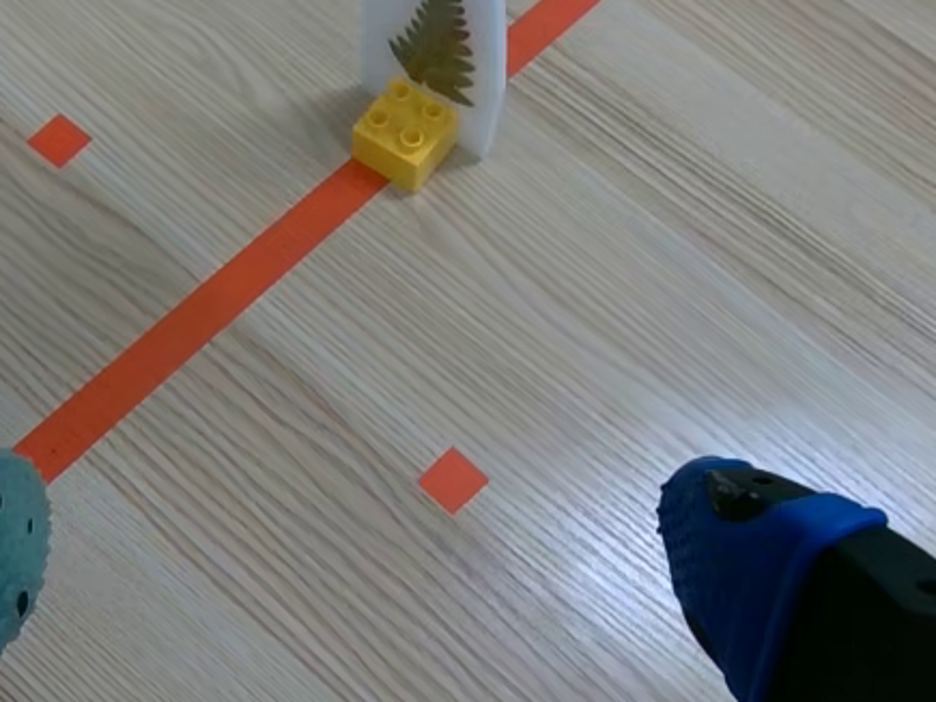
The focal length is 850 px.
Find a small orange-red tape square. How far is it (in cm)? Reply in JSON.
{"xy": [450, 481], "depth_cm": 31.4}
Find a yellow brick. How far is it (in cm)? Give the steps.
Location: (407, 130)
Endpoints: (381, 172), (428, 97)
Size in the image = sqrt((428 - 381)^2 + (172 - 97)^2) = 89 px
Physical size ≈ 3.5 cm
Distance = focal length * physical size / size in the image = 850 * 3.5 / 89 = 33.4 cm
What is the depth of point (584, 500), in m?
0.317
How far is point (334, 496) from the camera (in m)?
0.308
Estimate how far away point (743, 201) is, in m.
0.367
